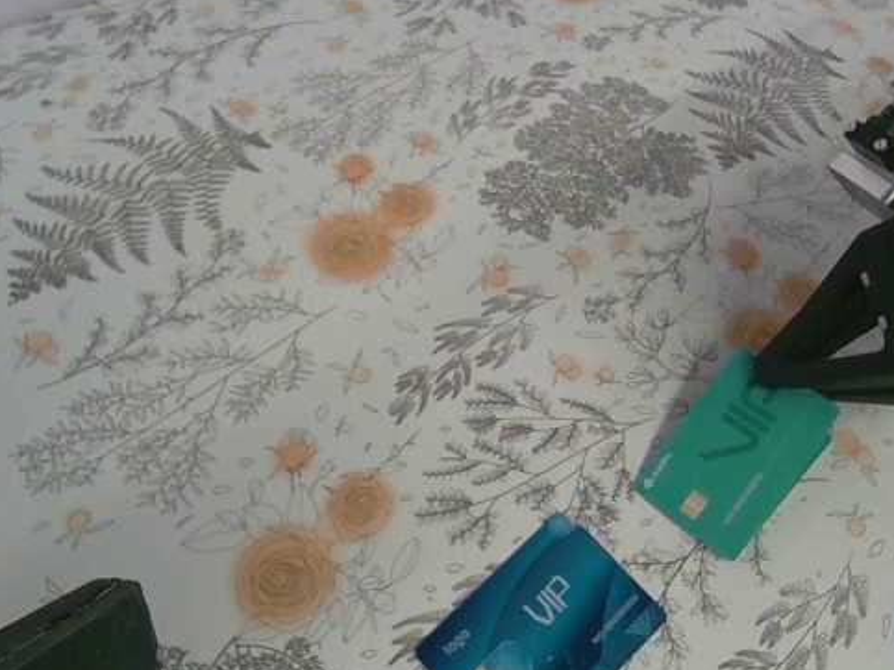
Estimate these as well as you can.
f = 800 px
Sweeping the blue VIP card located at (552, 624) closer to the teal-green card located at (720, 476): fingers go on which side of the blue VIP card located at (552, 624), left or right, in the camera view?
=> left
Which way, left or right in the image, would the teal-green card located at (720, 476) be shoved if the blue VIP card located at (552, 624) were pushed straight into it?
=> right
